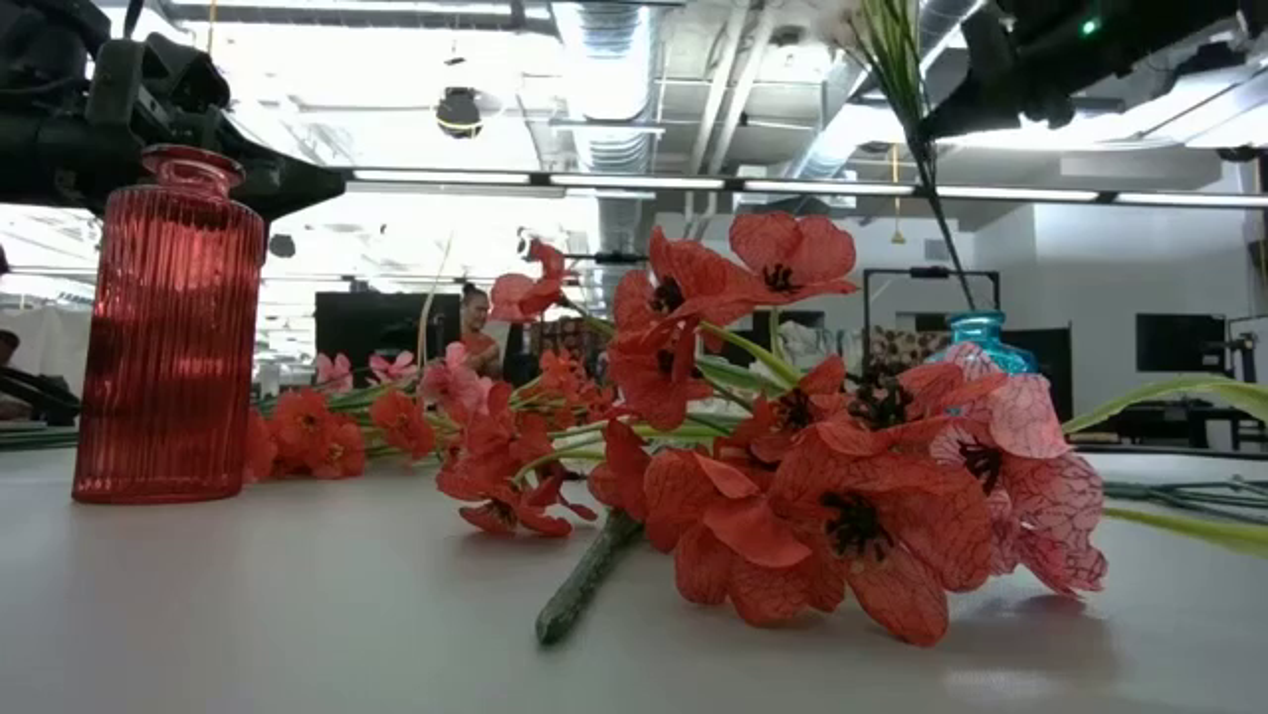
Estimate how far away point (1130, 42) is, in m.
0.431
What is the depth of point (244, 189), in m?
0.396
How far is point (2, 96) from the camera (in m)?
0.393
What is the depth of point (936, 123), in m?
0.530
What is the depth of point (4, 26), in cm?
37.3
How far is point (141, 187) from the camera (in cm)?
38.0
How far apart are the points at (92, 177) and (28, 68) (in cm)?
7.3
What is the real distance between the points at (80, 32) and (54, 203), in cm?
10.8
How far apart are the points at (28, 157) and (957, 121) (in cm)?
62.6
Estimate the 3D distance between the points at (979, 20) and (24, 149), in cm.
58.9
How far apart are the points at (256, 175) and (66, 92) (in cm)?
13.3
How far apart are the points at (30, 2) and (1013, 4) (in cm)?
64.0
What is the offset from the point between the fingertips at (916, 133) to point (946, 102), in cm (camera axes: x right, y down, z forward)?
0.9, -1.4, -3.4
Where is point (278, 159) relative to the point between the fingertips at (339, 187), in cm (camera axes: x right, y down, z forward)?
-3.1, -1.3, -1.7
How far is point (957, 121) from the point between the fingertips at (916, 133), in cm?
4.2
